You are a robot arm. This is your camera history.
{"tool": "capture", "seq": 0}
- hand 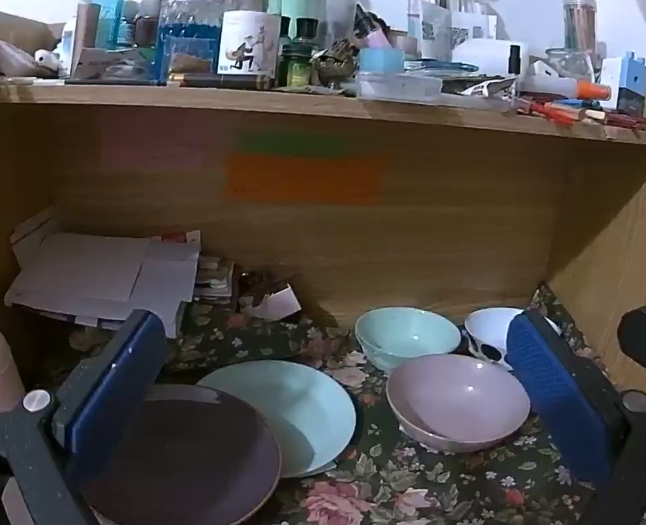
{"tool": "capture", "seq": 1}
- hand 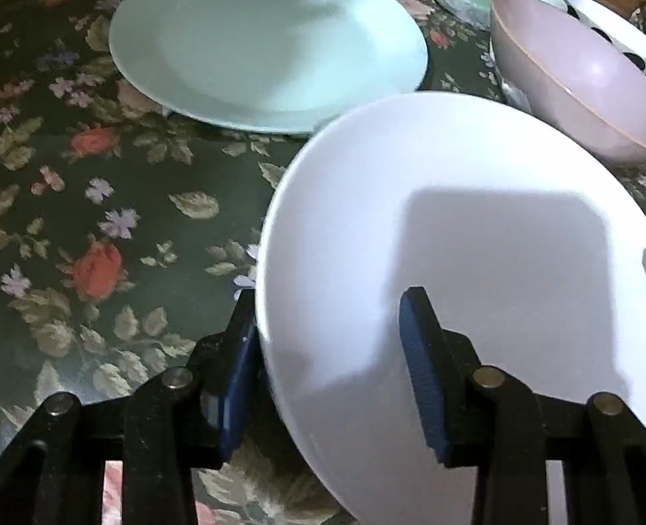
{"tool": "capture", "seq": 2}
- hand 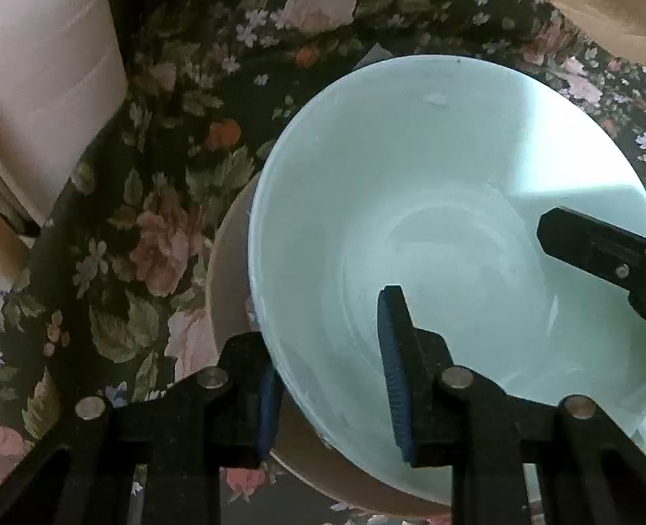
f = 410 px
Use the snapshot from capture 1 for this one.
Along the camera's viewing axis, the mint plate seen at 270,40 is 21.0 centimetres out.
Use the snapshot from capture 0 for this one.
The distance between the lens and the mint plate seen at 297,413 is 44.4 centimetres.
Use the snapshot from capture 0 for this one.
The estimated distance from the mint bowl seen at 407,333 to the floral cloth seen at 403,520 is 32.7 centimetres.
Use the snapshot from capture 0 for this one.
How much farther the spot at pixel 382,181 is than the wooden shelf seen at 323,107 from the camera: 25.5 centimetres.
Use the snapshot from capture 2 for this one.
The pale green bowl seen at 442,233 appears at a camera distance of 15.7 centimetres.
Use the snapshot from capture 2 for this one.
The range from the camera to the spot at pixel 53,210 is 13.5 centimetres.
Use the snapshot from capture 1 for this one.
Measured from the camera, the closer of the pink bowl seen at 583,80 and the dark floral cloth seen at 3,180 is the dark floral cloth.
